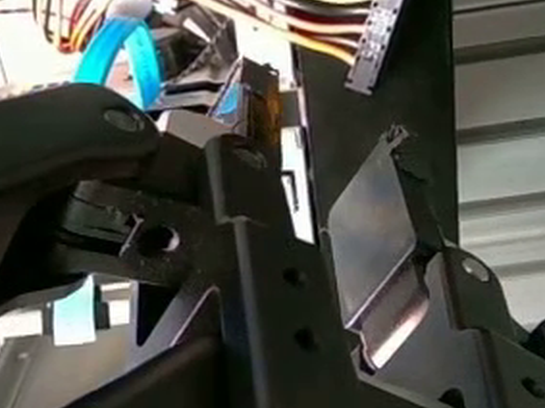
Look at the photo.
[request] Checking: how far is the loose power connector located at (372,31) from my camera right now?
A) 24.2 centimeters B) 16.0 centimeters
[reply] B
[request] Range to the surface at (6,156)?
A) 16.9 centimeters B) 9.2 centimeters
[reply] B
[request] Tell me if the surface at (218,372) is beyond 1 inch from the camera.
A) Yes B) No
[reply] A
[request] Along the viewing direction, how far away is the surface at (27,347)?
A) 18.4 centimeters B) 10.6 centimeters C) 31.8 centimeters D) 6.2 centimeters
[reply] C
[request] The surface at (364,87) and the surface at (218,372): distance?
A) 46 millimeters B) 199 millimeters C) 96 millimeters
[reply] C
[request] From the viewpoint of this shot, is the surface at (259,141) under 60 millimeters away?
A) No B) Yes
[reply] A
